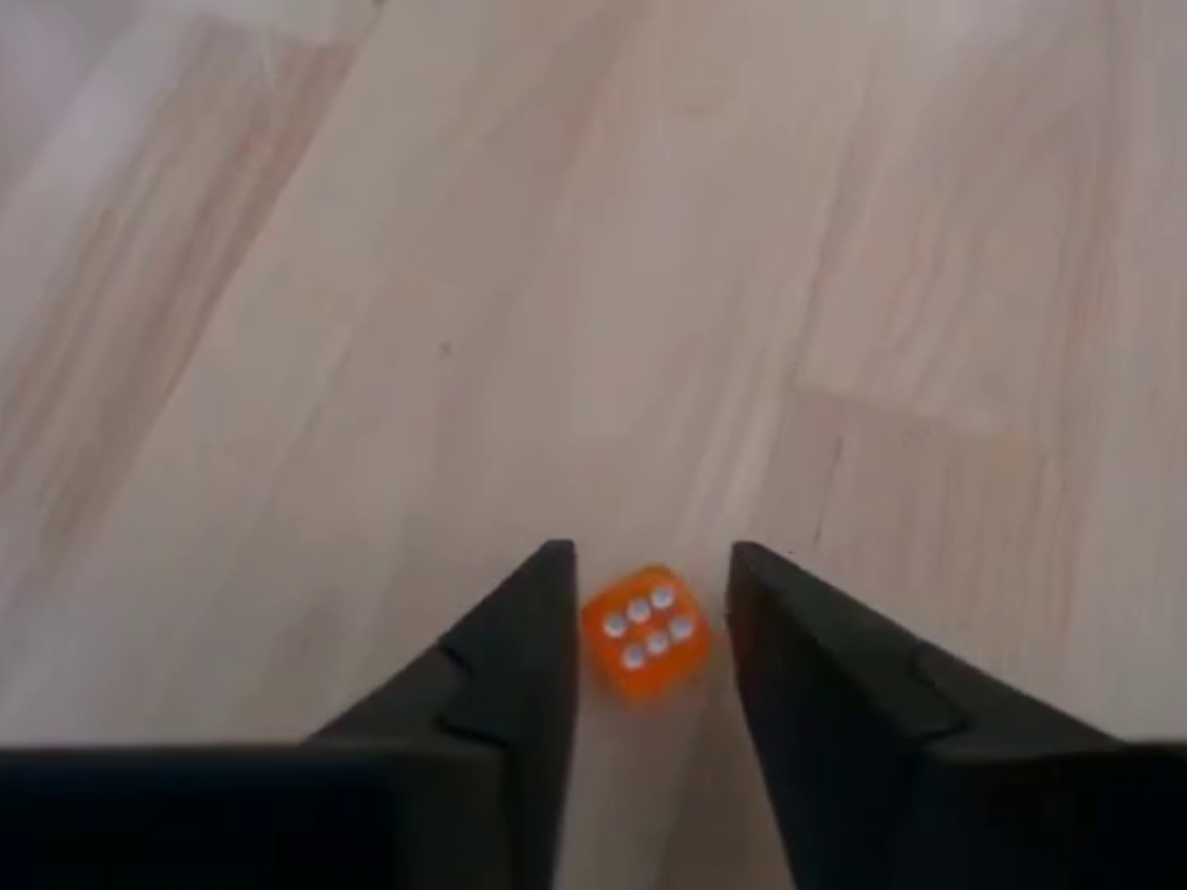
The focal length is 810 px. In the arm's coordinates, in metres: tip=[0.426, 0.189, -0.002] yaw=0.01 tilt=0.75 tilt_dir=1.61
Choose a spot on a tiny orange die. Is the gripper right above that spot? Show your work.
Tiny orange die: at (641, 621)
Going straight down, the gripper lands at: (665, 582)
Offset right in the picture ~ -0.004 m
Offset up in the picture ~ -0.005 m
Picture right, in the arm's axes = (cos(yaw), sin(yaw)) = (cos(0.01), sin(0.01)) = (1.000, 0.010)
Picture up, in the arm's axes = (-sin(yaw), cos(yaw)) = (-0.010, 1.000)
Move = offset right * picture right + offset up * picture up = -0.004 * (1.000, 0.010) + (-0.005) * (-0.010, 1.000) = (-0.004, -0.005) m
Goal = tip + move = (0.426, 0.189) + (-0.004, -0.005) = (0.422, 0.184) m
Length of the move = sqrt((-0.004)**2 + (-0.005)**2) = 0.006 m
Lined up (within 0.02 m)? 0.006 < 0.02, so yes
